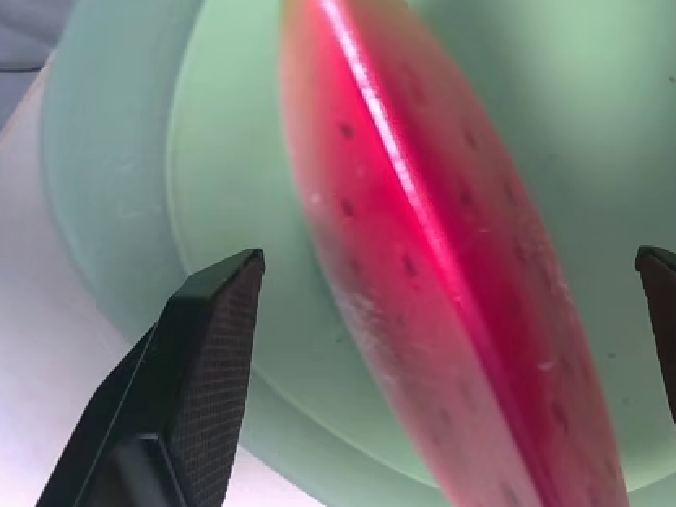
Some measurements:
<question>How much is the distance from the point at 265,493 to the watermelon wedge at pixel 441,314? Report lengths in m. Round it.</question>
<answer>0.10</answer>
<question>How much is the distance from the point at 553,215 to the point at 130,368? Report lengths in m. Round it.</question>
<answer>0.10</answer>
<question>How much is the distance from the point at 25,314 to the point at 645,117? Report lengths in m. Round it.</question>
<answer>0.16</answer>
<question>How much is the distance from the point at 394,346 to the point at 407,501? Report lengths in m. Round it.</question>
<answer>0.07</answer>
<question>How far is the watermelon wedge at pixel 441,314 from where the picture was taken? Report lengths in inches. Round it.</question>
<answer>4</answer>
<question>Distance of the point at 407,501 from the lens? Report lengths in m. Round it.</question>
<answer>0.17</answer>
